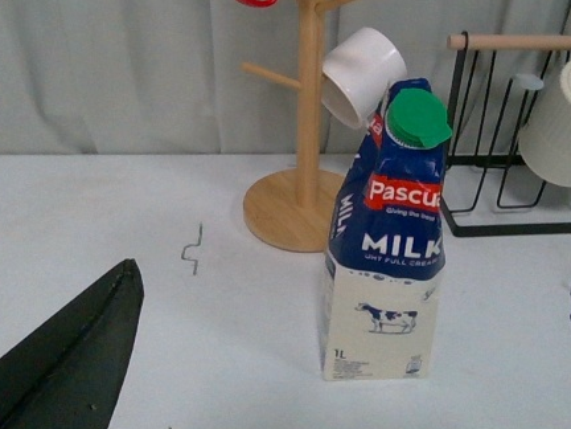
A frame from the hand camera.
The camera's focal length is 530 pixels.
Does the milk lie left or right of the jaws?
Right.
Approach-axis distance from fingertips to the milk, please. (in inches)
5.8 in.
